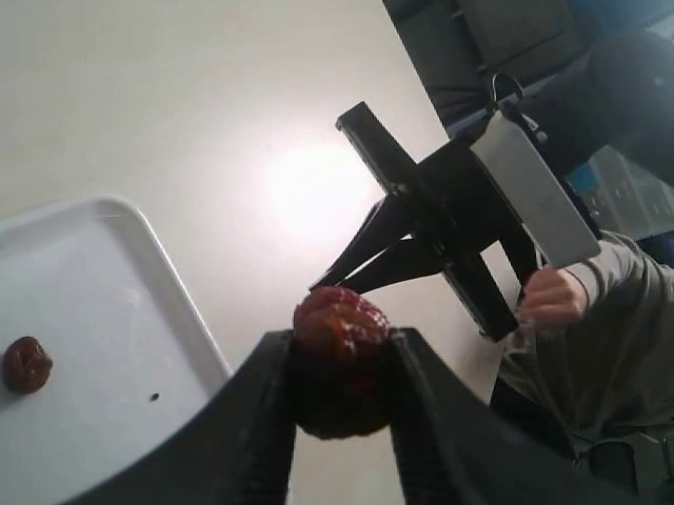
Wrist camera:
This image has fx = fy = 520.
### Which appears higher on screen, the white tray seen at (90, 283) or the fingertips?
the white tray seen at (90, 283)

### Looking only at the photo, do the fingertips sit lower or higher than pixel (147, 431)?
higher

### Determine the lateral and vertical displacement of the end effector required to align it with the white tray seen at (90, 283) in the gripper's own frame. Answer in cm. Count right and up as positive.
(-14.9, -6.9)

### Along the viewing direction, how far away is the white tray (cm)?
31.3

